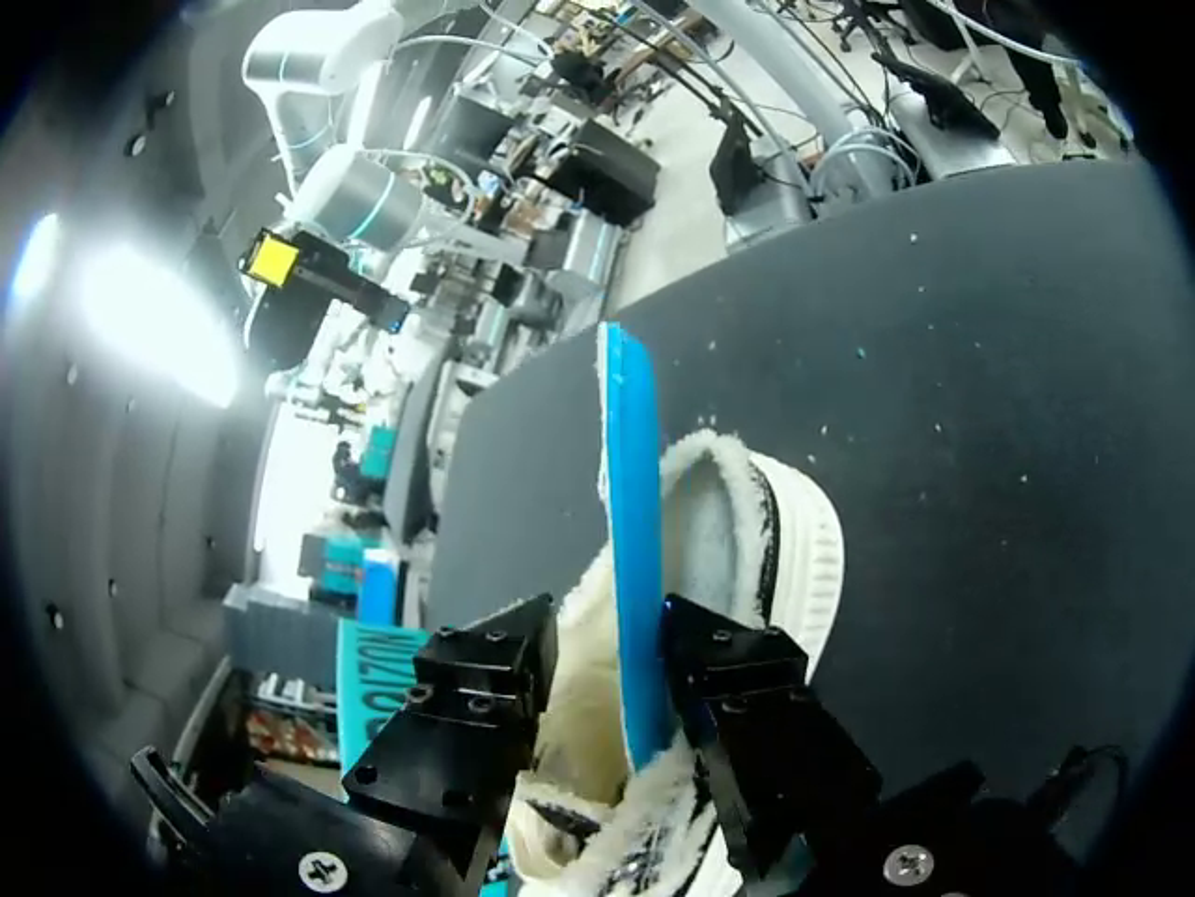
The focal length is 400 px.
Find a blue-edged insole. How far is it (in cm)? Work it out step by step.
Location: (633, 507)
Opposite edges: (612, 547), (661, 544)
Size in pixels = sqrt((661 - 612)^2 + (547 - 544)^2) = 49 px
True size: about 1.3 cm
Depth = focal length * true size / size in pixels = 400 * 1.3 / 49 = 10.6 cm
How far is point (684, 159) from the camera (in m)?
1.699
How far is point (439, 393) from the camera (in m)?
1.206
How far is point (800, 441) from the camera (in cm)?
15.4
